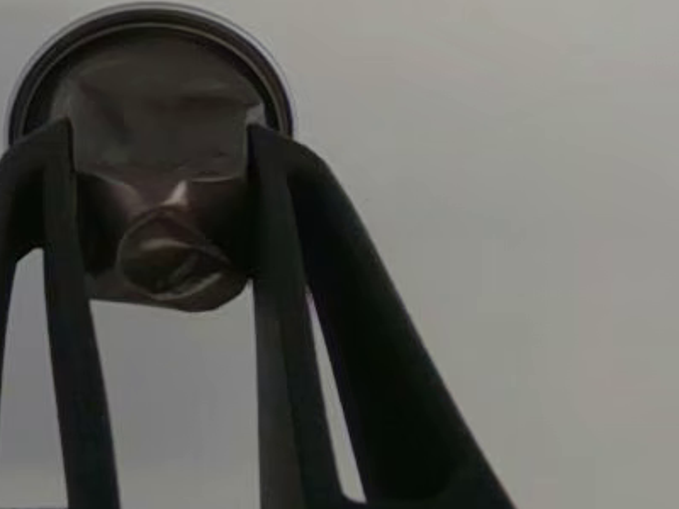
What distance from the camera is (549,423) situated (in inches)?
9.18

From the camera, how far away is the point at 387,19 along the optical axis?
7.85 inches

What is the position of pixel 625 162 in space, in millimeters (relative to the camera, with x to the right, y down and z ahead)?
(51, -17, 220)

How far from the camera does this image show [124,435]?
209 mm

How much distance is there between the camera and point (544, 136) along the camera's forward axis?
0.703ft

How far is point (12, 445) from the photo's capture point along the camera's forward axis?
204mm

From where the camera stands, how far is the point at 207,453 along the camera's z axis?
8.46 inches

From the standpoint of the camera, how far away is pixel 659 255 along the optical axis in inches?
8.98

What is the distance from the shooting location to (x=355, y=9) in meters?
0.197

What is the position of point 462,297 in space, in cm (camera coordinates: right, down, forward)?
(2.2, 0.8, 22.0)

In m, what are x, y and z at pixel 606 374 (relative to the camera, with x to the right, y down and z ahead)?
(0.050, 0.023, 0.233)

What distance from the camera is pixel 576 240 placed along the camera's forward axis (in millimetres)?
222
